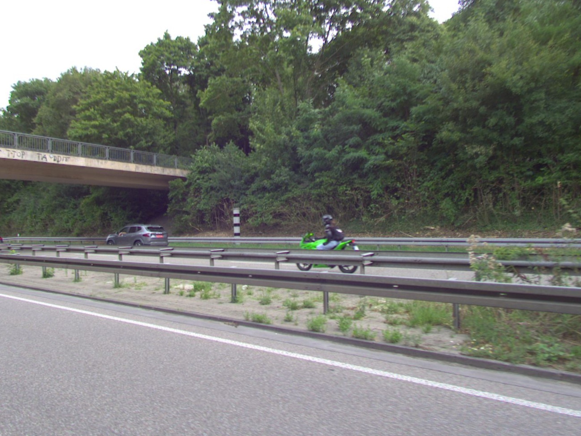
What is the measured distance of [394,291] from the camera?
296 inches

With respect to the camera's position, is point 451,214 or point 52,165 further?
point 52,165

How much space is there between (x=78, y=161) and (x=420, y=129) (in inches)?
821

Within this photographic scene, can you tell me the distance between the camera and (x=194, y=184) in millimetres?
33841

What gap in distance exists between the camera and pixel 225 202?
1265 inches

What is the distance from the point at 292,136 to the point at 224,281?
70.0ft

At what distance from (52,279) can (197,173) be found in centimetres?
2301

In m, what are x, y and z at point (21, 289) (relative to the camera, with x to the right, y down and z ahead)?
(-6.52, 1.68, 10.13)

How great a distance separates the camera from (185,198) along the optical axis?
1409 inches

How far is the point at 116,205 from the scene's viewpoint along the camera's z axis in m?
40.6

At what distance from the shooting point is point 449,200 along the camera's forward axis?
75.7 ft

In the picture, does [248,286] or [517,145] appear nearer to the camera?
[248,286]

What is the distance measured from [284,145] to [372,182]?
298 inches

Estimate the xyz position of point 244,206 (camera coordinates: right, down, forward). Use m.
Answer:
(-3.20, -0.81, 31.05)

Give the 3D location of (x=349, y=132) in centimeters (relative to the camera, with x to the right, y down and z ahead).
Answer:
(355, -508, 2831)

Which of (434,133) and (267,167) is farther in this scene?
(267,167)

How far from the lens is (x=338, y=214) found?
28285 millimetres

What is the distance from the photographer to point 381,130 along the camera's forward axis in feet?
90.8

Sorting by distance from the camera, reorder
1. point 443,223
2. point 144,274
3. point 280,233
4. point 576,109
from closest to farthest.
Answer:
1. point 144,274
2. point 576,109
3. point 443,223
4. point 280,233

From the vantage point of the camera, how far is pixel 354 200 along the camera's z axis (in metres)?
27.6

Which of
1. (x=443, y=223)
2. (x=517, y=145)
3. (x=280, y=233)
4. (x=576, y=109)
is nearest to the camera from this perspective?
(x=576, y=109)

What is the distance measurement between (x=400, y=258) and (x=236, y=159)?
1013 inches

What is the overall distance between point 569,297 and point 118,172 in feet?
104
